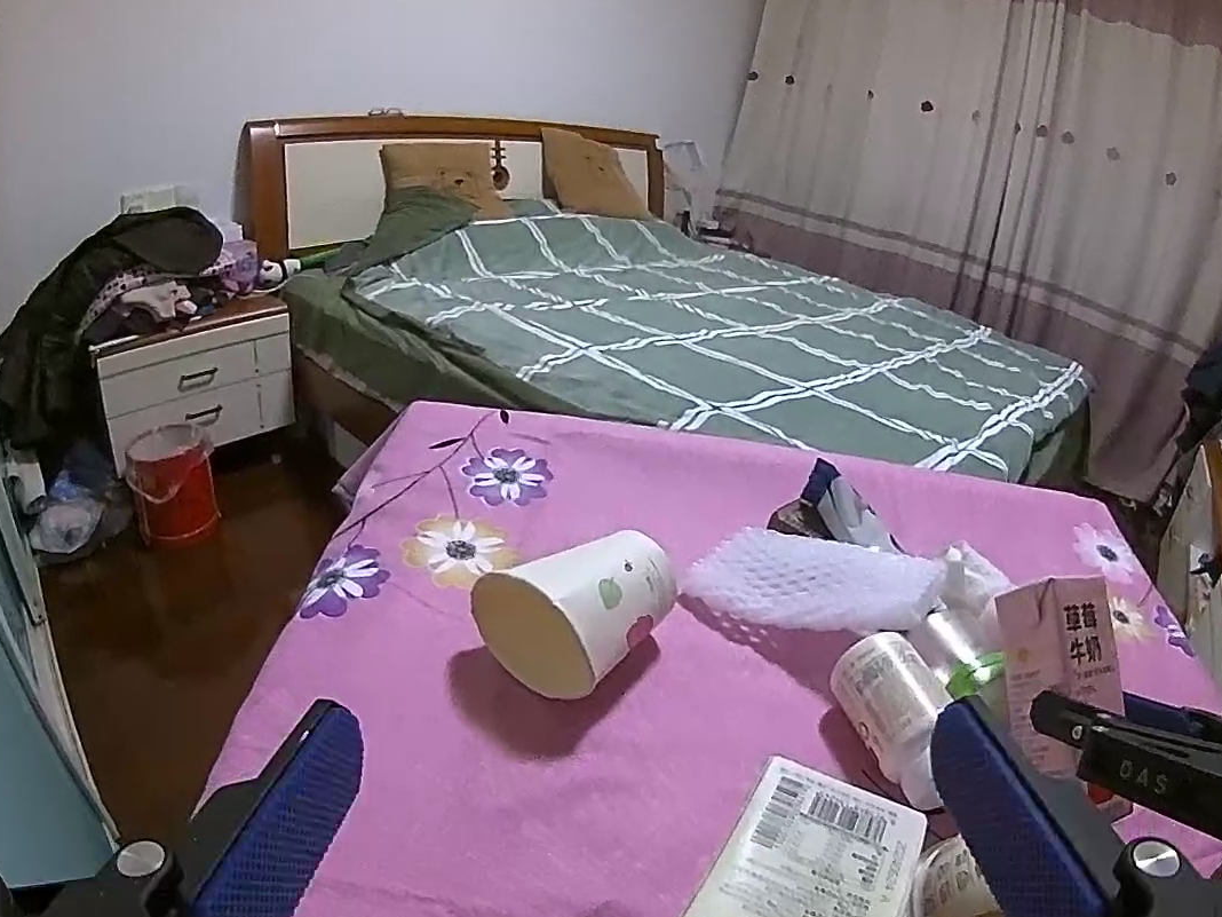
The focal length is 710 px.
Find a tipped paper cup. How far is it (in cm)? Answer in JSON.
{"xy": [577, 610], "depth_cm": 31.9}
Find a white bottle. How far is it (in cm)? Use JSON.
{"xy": [886, 696], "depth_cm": 31.4}
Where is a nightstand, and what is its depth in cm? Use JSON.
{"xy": [199, 381], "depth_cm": 166.1}
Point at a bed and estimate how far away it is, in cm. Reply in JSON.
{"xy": [703, 324], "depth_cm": 173.9}
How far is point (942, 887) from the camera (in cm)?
23.5
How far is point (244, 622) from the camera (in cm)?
141.1
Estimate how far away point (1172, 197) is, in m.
2.13
